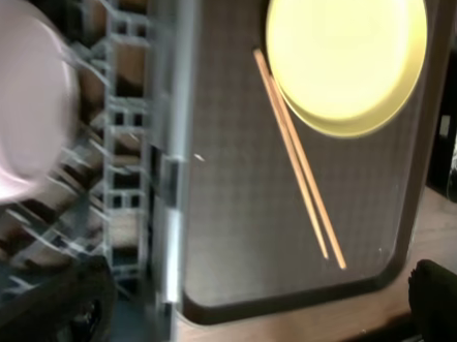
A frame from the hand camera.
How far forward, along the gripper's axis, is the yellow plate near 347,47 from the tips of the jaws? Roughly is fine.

Approximately 28 cm.

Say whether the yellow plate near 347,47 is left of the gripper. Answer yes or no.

No.

